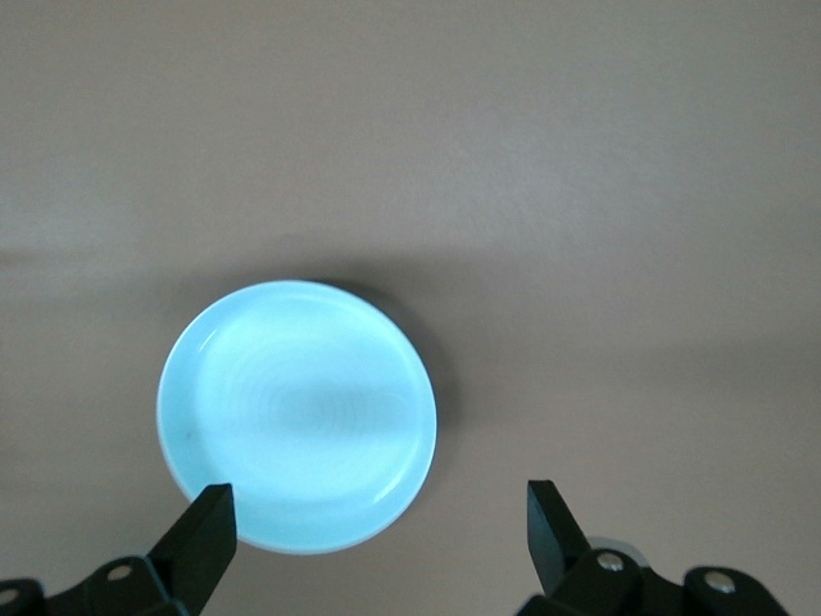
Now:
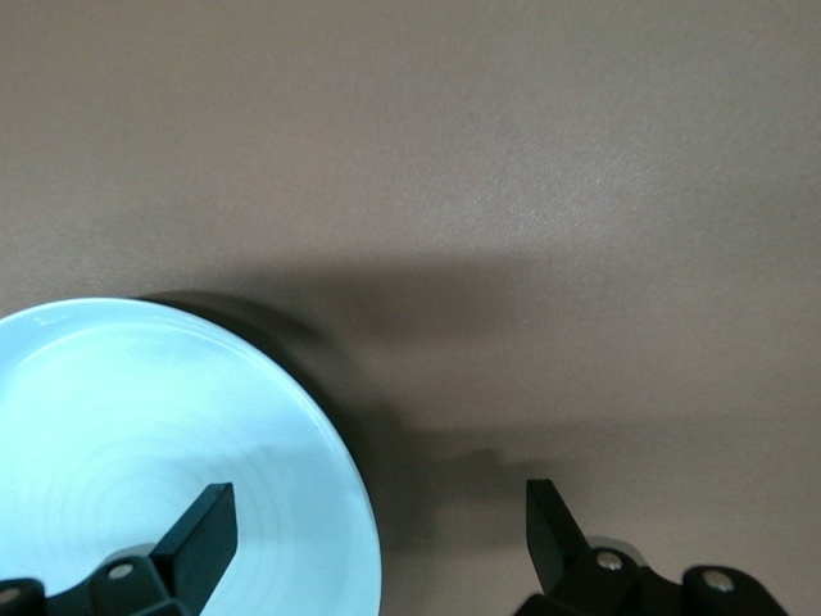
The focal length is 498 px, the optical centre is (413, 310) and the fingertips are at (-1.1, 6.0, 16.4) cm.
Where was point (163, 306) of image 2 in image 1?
[319, 286]
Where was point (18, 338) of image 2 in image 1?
[229, 303]
